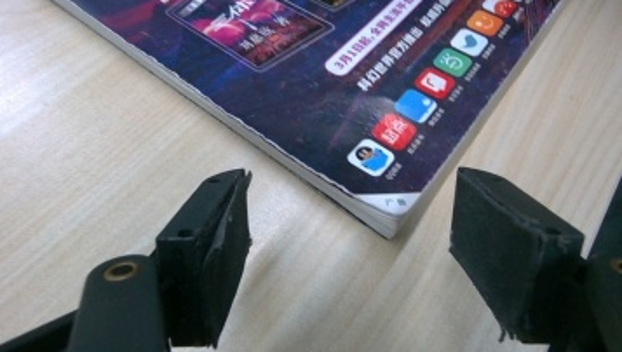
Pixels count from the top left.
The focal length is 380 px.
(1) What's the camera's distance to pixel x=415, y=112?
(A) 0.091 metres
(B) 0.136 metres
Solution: (B)
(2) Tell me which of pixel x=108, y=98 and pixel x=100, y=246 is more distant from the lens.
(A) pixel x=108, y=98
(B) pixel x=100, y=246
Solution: (A)
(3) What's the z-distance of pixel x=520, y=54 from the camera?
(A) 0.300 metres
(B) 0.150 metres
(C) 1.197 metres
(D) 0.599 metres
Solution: (B)
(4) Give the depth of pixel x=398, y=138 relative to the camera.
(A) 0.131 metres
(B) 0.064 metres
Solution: (A)
